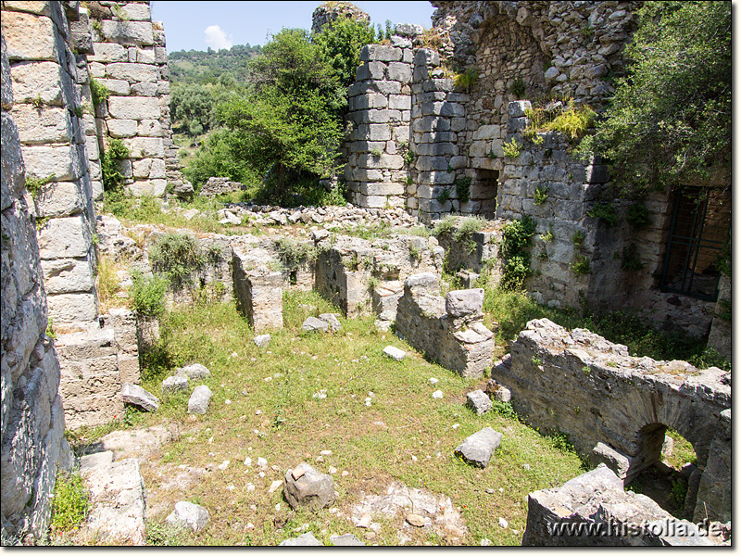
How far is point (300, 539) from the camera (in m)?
4.066
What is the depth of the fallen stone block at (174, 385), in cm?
655.1
